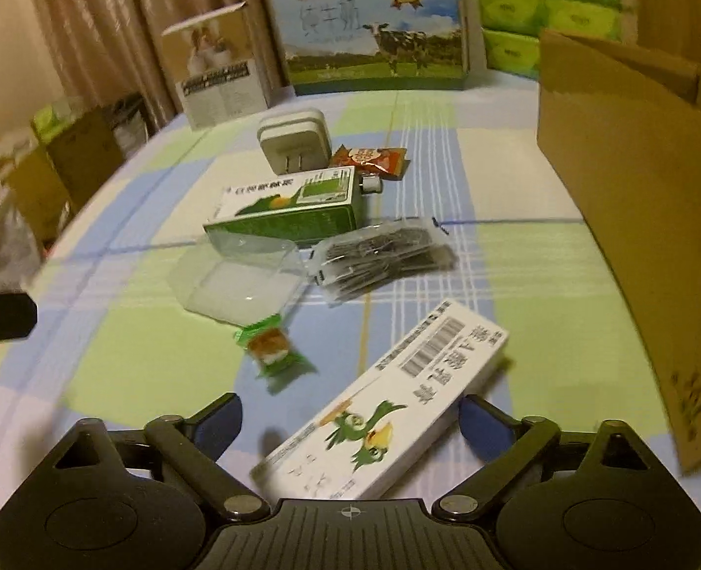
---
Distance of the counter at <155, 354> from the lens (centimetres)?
21.8 cm.
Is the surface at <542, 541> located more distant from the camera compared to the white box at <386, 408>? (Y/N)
N.
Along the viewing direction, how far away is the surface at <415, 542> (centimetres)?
4.6 cm.
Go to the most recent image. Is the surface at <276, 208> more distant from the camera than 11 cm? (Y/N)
Y.
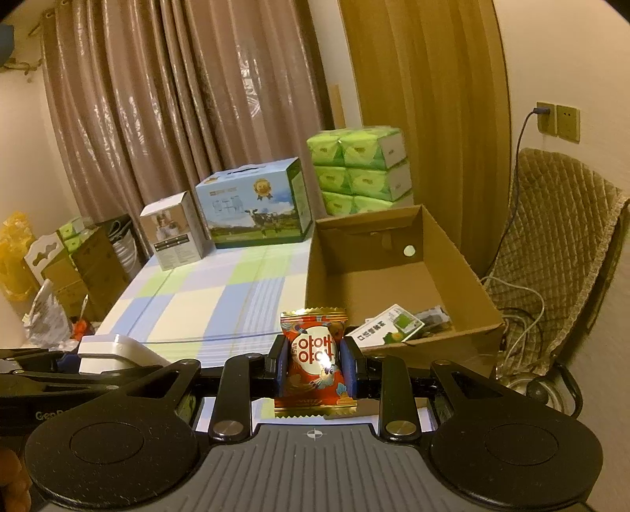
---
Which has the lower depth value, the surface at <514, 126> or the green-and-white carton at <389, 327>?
The green-and-white carton at <389, 327>.
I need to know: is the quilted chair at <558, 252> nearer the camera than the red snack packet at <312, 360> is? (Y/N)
N.
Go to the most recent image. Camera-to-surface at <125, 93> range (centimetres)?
122.5 cm.
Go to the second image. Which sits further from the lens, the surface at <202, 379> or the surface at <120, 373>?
The surface at <120, 373>.
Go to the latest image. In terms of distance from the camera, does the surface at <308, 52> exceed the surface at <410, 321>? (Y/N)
Y.
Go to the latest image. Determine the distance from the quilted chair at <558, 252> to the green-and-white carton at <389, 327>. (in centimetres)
56.4 cm.
